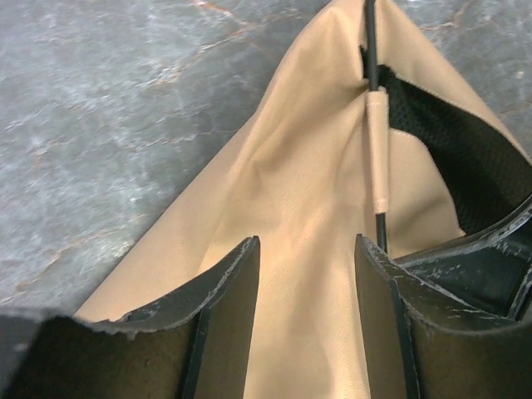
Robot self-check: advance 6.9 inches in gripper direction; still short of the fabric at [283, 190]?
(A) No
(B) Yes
(A) No
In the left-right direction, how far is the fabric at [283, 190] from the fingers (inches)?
Left: 0.6 inches
